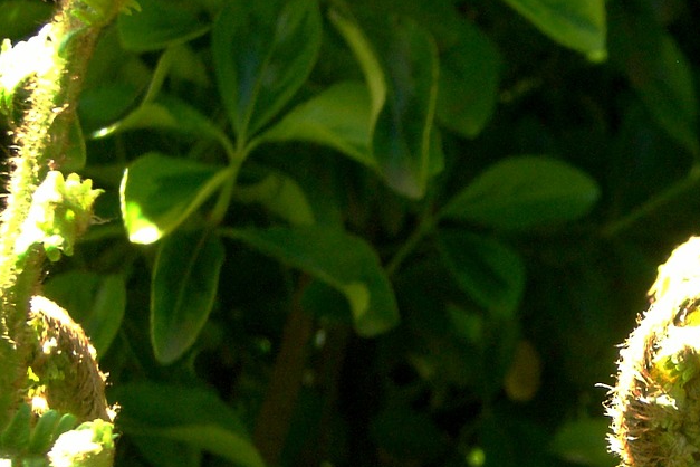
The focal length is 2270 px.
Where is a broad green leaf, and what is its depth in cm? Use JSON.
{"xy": [406, 104], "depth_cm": 51.1}
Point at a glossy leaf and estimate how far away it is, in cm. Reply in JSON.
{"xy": [333, 268], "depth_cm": 51.3}
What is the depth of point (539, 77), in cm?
68.2
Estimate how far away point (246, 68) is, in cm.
48.6
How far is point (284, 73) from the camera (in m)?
0.49
